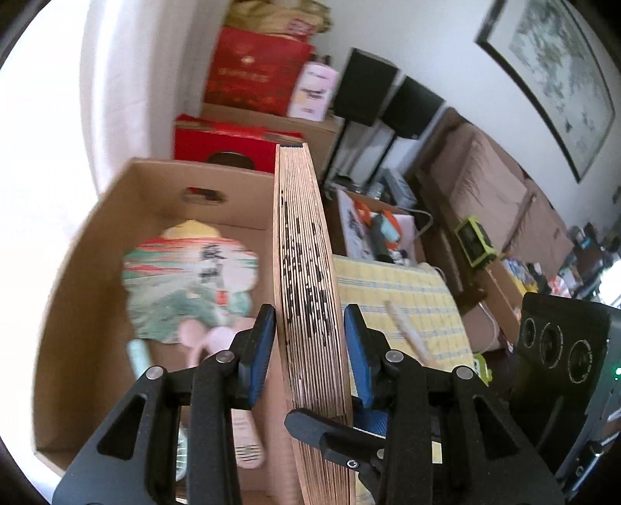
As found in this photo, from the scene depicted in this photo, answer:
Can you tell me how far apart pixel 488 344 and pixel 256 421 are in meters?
0.94

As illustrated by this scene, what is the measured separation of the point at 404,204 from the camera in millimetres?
935

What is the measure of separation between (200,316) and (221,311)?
0.03 meters

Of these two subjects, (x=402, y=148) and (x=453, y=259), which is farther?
(x=402, y=148)

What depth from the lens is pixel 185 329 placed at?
0.24 m

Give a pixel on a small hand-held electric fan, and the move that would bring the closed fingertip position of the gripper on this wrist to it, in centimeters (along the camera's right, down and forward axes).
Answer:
[139,358], offset (-18.3, 8.3, 6.1)

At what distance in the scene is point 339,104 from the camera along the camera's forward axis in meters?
0.63

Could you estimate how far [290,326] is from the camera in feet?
0.37

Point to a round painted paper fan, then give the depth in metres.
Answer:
(186,280), 0.285 metres

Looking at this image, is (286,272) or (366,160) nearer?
(286,272)

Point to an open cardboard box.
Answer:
(96, 241)

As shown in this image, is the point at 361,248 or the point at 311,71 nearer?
the point at 311,71

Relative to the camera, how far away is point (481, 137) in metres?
0.73

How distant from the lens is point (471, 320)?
0.71 m

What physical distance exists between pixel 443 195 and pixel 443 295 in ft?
2.07

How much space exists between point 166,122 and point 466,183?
102.5cm

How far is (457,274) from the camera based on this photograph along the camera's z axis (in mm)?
628

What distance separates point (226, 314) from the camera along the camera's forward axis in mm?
275

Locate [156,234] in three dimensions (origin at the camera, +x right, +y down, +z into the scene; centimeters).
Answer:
(-23.4, -2.4, 31.6)

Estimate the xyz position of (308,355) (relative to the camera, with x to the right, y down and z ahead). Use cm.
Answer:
(0.0, 5.1, 10.9)
